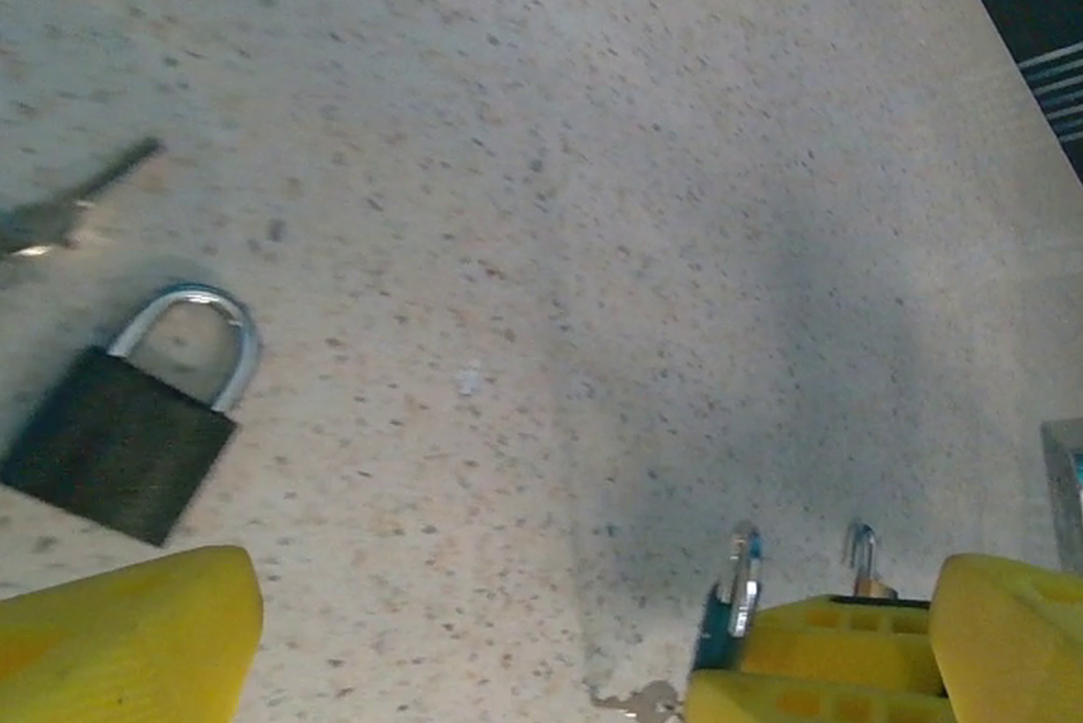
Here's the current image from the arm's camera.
1. Turn the image a quarter turn anticlockwise: which of the padlock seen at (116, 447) or the key seen at (36, 226) is then nearer the right-hand edge?
the padlock
2. In image coordinates where y increases downward, which object has the smaller y value: the padlock or the key seen at (36, 226)?
the key
